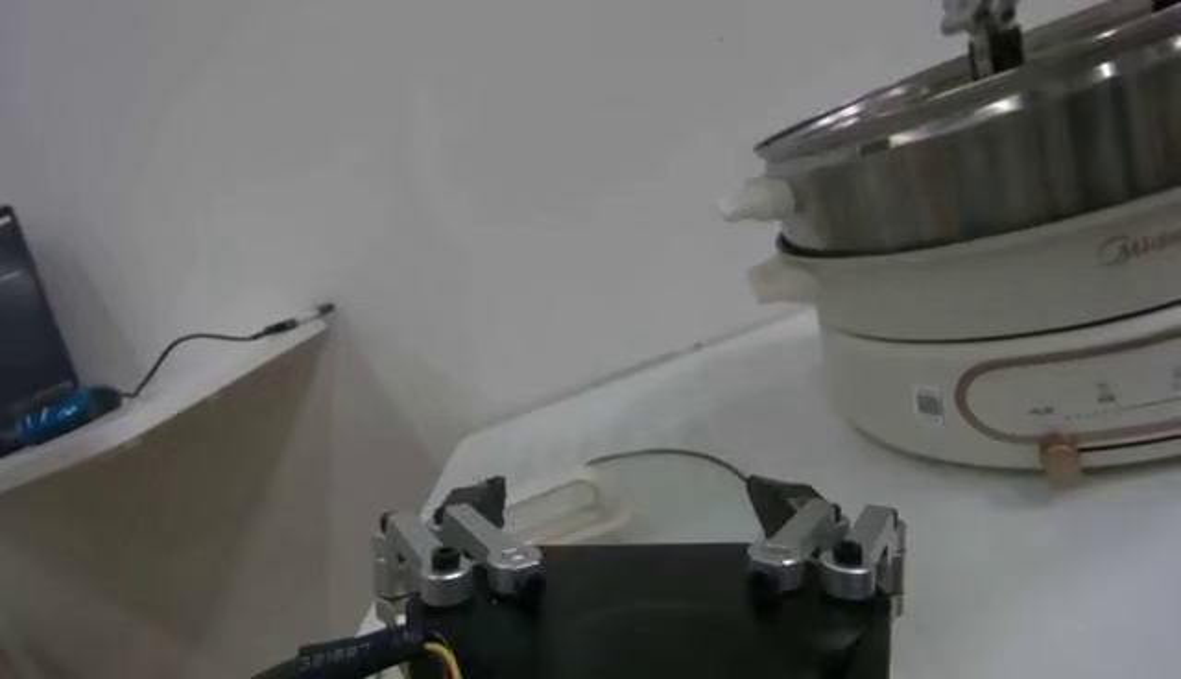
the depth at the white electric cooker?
Roughly 29.0cm
